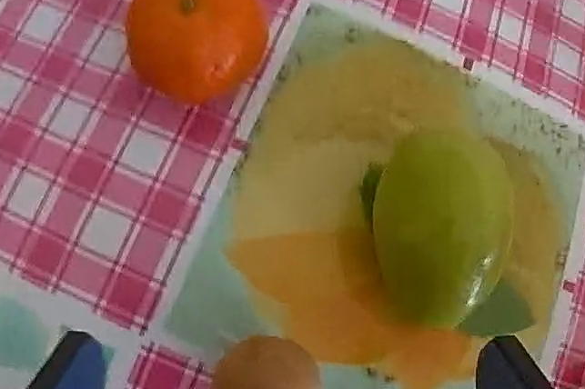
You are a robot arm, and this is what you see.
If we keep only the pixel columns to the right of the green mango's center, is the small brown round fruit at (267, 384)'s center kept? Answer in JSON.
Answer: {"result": "no"}
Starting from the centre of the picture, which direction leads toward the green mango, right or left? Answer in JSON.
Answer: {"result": "right"}
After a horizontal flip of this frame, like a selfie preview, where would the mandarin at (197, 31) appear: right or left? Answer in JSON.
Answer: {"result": "right"}
